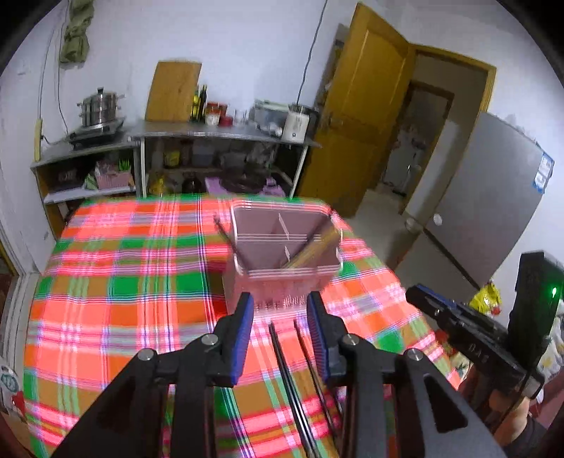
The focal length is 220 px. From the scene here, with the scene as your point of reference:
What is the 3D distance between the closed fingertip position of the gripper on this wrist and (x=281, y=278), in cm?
12.5

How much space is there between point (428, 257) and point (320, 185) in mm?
1009

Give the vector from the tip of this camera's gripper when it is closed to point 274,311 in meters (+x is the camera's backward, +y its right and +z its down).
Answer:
(-0.184, -0.006, 0.069)

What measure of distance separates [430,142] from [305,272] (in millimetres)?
3871

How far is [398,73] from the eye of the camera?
3.898 ft

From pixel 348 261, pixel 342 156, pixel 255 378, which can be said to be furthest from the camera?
pixel 342 156

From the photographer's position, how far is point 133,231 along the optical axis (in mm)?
377

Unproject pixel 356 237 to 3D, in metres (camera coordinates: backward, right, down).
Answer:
(-0.535, 0.200, -0.011)

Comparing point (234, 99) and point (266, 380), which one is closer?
point (266, 380)

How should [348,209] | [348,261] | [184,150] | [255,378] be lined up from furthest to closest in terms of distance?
[348,209]
[184,150]
[348,261]
[255,378]

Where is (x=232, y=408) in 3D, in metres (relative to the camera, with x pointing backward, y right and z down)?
(-0.199, -0.055, 0.199)

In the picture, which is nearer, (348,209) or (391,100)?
(391,100)

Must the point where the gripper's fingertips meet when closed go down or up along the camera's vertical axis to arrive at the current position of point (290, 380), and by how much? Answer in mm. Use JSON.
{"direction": "down", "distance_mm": 147}

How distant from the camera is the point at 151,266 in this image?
0.318m

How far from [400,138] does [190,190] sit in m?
3.286

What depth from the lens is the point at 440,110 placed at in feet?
6.687

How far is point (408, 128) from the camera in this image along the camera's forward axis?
2778 mm

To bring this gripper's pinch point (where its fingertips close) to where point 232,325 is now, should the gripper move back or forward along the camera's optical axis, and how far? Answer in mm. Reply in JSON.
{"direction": "back", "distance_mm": 41}

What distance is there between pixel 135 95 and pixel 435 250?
6.640 feet

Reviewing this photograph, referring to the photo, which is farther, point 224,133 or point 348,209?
point 348,209

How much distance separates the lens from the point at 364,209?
97.24 inches

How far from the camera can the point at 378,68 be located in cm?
111.6

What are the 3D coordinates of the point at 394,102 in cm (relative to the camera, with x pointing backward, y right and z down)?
(-139.4, 101.4, -121.9)

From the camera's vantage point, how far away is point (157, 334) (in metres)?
0.240

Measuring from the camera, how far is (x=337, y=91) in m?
1.175

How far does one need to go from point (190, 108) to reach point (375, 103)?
1384 millimetres

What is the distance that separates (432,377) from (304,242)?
0.247 metres
